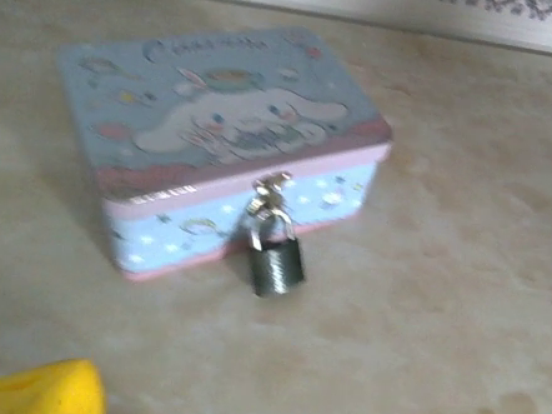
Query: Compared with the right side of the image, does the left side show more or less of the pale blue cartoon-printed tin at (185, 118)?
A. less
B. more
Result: B
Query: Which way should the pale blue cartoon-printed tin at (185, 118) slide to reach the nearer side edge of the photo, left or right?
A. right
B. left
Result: B
